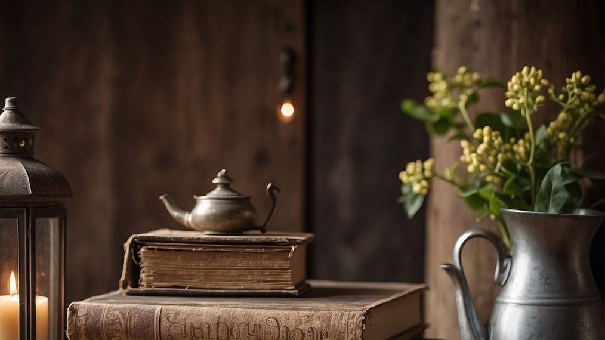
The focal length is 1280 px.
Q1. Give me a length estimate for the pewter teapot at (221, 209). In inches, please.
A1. Around 3.3 in

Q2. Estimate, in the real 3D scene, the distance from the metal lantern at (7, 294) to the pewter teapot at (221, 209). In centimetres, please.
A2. Around 17.7 cm

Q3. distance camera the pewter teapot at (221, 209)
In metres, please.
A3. Around 0.991 m

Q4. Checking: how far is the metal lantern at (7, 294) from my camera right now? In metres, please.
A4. Around 0.982 m

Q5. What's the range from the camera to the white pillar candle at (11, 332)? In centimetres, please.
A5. Around 96.8 cm

